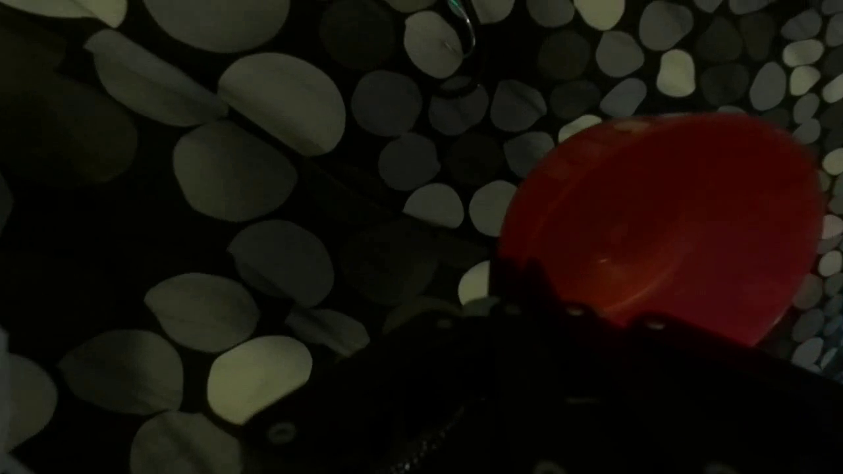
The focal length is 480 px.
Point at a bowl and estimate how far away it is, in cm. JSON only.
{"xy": [672, 217], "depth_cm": 18.8}
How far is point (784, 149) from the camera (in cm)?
15.3
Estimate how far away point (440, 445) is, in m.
0.090
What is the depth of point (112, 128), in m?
0.329
